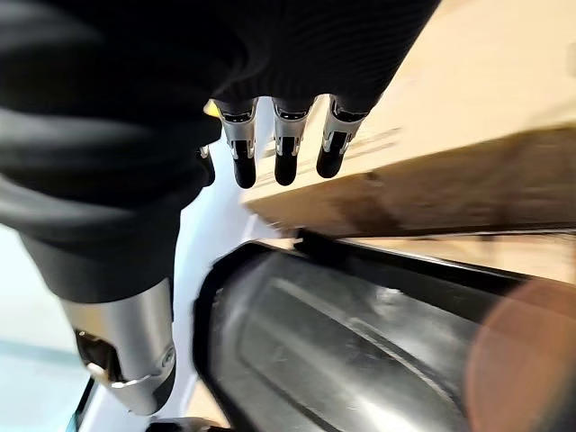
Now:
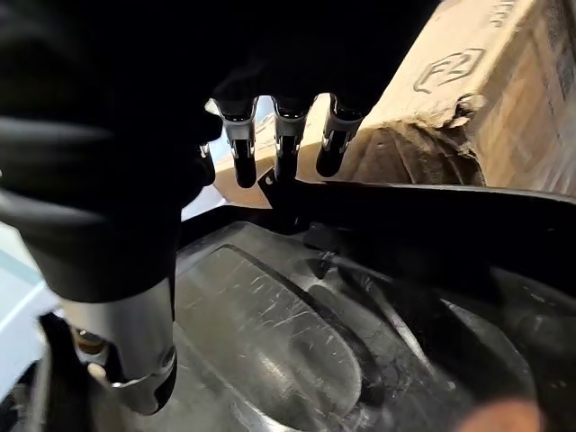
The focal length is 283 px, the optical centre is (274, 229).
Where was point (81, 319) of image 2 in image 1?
on the gripper
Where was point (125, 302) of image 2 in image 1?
on the gripper
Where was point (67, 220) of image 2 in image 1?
on the gripper
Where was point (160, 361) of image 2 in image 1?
on the gripper
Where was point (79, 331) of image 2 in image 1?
on the gripper
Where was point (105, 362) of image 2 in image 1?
on the gripper
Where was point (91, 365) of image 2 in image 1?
on the gripper
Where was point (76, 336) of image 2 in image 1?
on the gripper
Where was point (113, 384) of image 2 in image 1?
on the gripper
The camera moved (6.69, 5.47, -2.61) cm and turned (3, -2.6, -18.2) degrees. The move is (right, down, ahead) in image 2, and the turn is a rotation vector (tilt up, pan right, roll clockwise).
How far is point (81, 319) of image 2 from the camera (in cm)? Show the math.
Match in image 1: it moves with the camera, so can't triangulate
Depth by eye ≈ 6.5 cm
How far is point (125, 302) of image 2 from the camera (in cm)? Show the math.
Match in image 1: it moves with the camera, so can't triangulate
Depth by eye ≈ 6.5 cm
